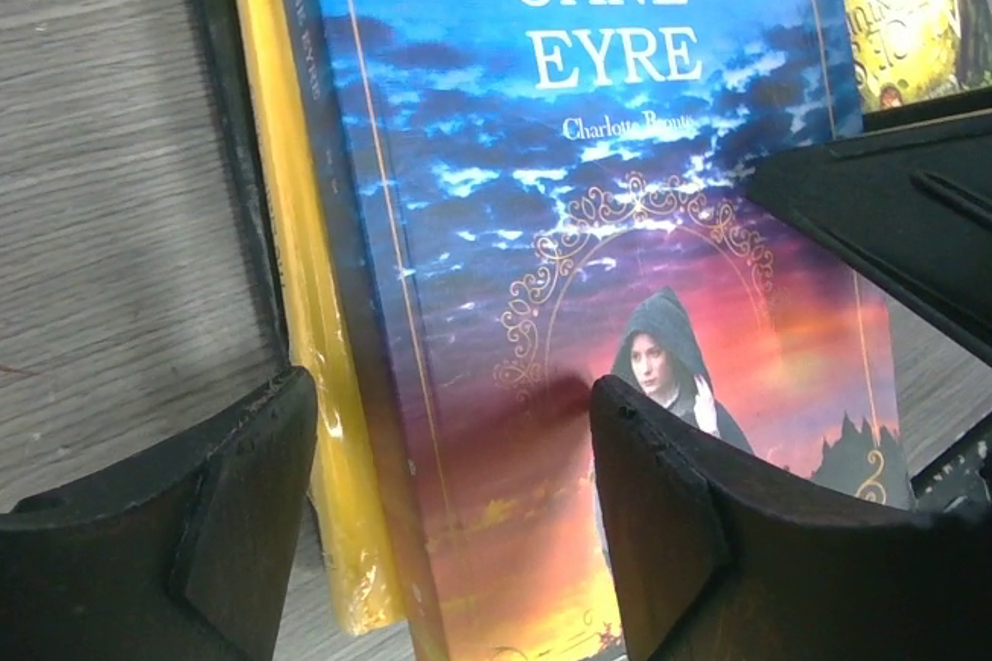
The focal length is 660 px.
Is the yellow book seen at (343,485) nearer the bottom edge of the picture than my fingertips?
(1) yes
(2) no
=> 1
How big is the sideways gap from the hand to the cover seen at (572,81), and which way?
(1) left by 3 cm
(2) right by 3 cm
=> 2
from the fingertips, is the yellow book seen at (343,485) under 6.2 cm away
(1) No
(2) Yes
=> 2
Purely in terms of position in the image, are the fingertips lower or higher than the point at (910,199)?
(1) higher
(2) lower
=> 2
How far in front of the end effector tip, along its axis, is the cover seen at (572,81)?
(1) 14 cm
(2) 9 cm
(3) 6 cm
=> 3
